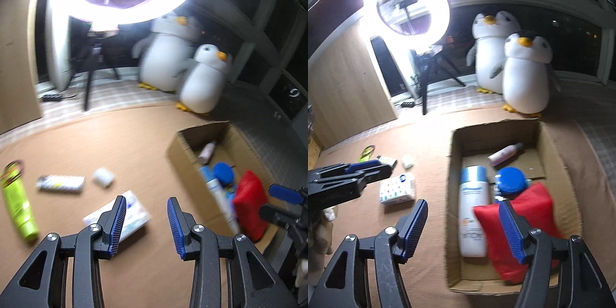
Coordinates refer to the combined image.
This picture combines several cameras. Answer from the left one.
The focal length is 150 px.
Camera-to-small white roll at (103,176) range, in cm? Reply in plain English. Around 21.9 cm.
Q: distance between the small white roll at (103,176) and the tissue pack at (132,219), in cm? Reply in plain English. Best guess: 8.5 cm.
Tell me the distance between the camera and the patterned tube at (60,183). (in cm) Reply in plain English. It's 19.2 cm away.
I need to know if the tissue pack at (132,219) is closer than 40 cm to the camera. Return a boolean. True
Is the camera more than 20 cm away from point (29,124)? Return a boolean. True
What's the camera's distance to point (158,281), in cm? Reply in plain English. Somewhere near 15.3 cm.
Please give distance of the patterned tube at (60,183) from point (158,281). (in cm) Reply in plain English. Around 21.4 cm, point to point.
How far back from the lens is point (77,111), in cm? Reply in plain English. About 30.4 cm.
